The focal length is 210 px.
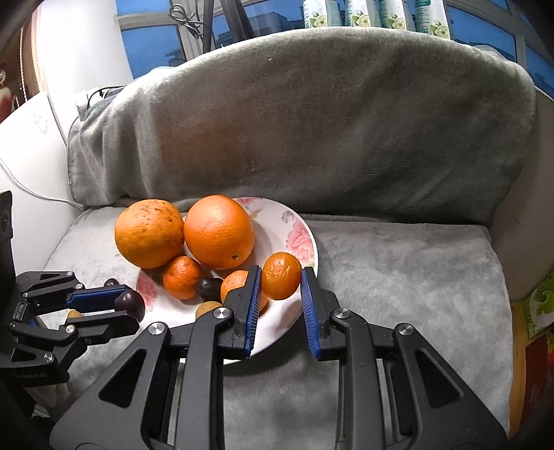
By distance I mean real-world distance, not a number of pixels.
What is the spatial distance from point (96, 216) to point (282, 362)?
48.8 centimetres

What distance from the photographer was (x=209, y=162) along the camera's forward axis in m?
0.23

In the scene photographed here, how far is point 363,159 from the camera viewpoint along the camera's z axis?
17.6 centimetres

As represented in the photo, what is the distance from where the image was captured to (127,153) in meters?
0.26

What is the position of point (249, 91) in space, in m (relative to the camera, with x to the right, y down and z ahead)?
(-0.025, -0.111, 0.162)

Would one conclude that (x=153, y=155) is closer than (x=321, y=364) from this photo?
No

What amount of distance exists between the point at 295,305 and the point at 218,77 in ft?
0.65

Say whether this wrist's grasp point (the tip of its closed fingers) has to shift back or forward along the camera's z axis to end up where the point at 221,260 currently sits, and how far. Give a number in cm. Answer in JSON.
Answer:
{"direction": "forward", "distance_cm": 3.8}

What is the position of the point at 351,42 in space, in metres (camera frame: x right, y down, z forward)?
(0.054, -0.131, 0.111)

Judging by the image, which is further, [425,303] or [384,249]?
[384,249]

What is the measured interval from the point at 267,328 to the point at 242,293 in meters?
0.06

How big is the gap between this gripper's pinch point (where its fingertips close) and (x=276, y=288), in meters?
0.02

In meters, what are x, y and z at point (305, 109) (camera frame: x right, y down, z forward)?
(0.023, -0.092, 0.162)

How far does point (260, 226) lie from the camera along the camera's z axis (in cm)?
21.4

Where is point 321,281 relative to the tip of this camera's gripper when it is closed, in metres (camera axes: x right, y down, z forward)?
(0.036, 0.017, 0.044)

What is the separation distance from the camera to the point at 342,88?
0.14 m

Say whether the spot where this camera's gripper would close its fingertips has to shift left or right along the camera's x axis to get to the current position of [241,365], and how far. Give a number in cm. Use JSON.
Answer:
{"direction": "left", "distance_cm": 2.9}

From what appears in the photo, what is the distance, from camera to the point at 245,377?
0.400 ft

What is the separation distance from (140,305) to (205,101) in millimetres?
183

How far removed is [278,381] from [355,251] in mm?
130

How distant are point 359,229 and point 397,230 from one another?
0.04 meters

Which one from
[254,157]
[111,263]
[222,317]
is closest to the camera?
[222,317]

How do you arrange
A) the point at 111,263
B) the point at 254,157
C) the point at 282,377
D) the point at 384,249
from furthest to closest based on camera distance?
the point at 111,263, the point at 254,157, the point at 384,249, the point at 282,377

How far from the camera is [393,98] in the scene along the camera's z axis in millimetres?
130

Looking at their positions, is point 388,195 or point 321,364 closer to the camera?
point 321,364

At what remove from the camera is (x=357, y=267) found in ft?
0.57

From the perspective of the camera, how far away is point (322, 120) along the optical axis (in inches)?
6.50
